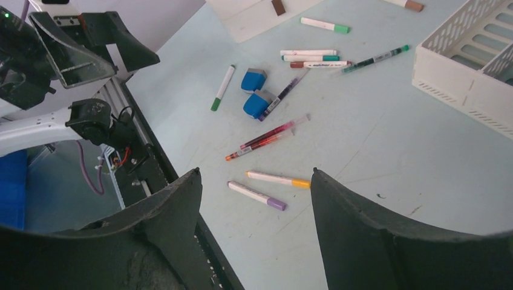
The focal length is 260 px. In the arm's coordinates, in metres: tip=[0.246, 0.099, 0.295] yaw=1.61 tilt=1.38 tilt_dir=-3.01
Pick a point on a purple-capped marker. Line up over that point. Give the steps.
Purple-capped marker: at (259, 196)
Going straight down, the gripper lands at: (336, 236)
Error right in the image ≈ -0.121 m
Error up in the image ≈ 0.073 m
Image right, in the arm's axes = (cos(yaw), sin(yaw)) = (cos(1.61), sin(1.61)) = (-0.039, 0.999)
Image up, in the arm's axes = (-sin(yaw), cos(yaw)) = (-0.999, -0.039)
Move = error right × image right + error up × image up = -0.121 × (-0.039, 0.999) + 0.073 × (-0.999, -0.039) = (-0.068, -0.124) m
Goal = tip + move = (0.246, 0.099) + (-0.068, -0.124) = (0.178, -0.025) m
Length of the move = √((-0.068)² + (-0.124)²) = 0.141 m
Lined up already (within 0.02 m)? 0.141 ≥ 0.02, so no
